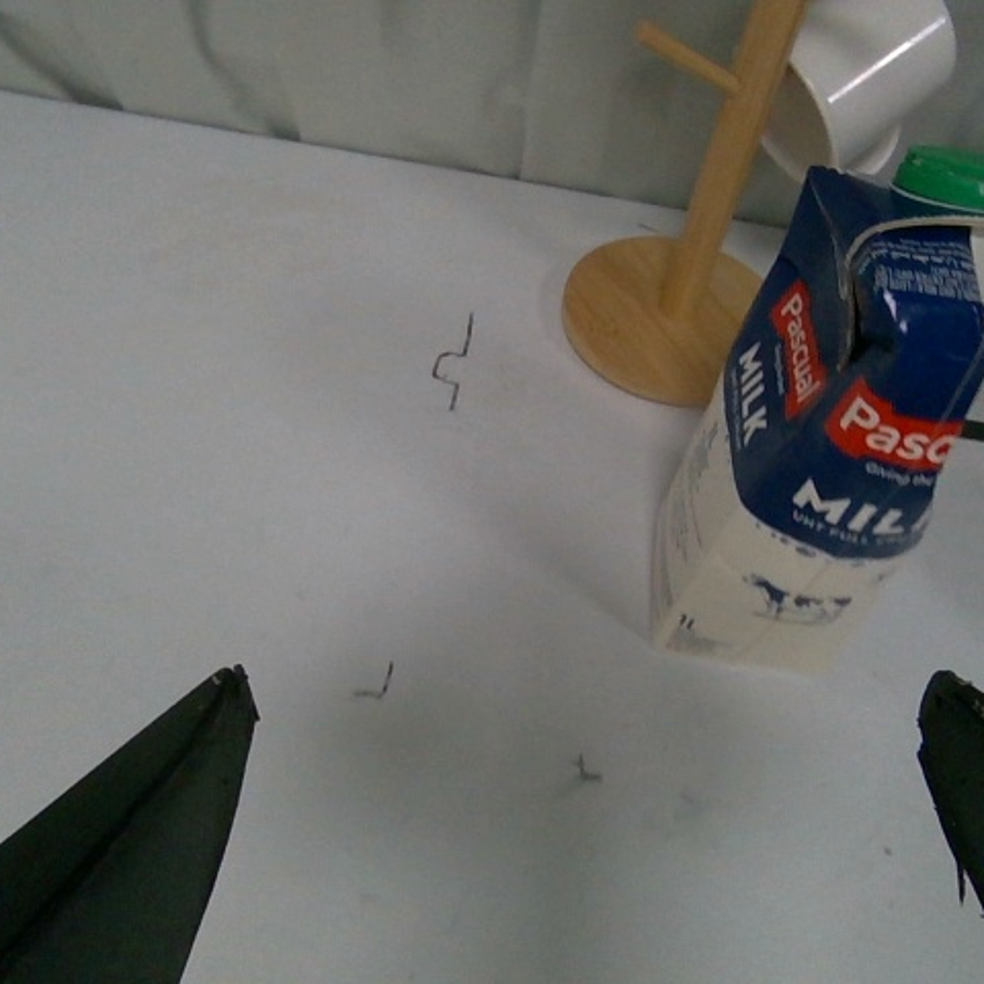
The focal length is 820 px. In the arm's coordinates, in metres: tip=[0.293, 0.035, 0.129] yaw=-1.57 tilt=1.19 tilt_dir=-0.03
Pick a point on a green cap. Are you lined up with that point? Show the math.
Green cap: pixel (962, 179)
Where the gripper would land if lowered straight down: (456, 964)
Gap right in the image: about 0.104 m
Gap up in the image: about 0.139 m
Image right, in the arm's axes = (cos(yaw), sin(yaw)) = (cos(-1.57), sin(-1.57)) = (0.001, -1.000)
Image up, in the arm's axes = (-sin(yaw), cos(yaw)) = (1.000, 0.001)
Move = gap right * image right + gap up * image up = 0.104 * (0.001, -1.000) + 0.139 * (1.000, 0.001) = (0.139, -0.104) m
Goal = tip + move = (0.293, 0.035) + (0.139, -0.104) = (0.432, -0.069) m
Length of the move = sqrt(0.139^2 + (-0.104)^2) = 0.174 m
Lined up (within 0.02 m)? 0.174 >= 0.02, so no
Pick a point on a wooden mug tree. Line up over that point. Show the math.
Wooden mug tree: pixel (657, 306)
Where the gripper would land if lowered straight down: (456, 964)
Gap right in the image: about 0.096 m
Gap up in the image: about 0.316 m
Image right, in the arm's axes = (cos(yaw), sin(yaw)) = (cos(-1.57), sin(-1.57)) = (0.001, -1.000)
Image up, in the arm's axes = (-sin(yaw), cos(yaw)) = (1.000, 0.001)
Move = gap right * image right + gap up * image up = 0.096 * (0.001, -1.000) + 0.316 * (1.000, 0.001) = (0.316, -0.096) m
Goal = tip + move = (0.293, 0.035) + (0.316, -0.096) = (0.609, -0.061) m
Length of the move = sqrt(0.316^2 + (-0.096)^2) = 0.330 m
Lined up before moving (within 0.02 m)? 0.330 >= 0.02, so no
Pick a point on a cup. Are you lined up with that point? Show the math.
Cup: pixel (868, 60)
Where the gripper would land if lowered straight down: (456, 964)
Gap right in the image: about 0.147 m
Gap up in the image: about 0.305 m
Image right, in the arm's axes = (cos(yaw), sin(yaw)) = (cos(-1.57), sin(-1.57)) = (0.001, -1.000)
Image up, in the arm's axes = (-sin(yaw), cos(yaw)) = (1.000, 0.001)
Move = gap right * image right + gap up * image up = 0.147 * (0.001, -1.000) + 0.305 * (1.000, 0.001) = (0.305, -0.147) m
Goal = tip + move = (0.293, 0.035) + (0.305, -0.147) = (0.598, -0.112) m
Length of the move = sqrt(0.305^2 + (-0.147)^2) = 0.339 m
Lined up (within 0.02 m)? 0.339 >= 0.02, so no
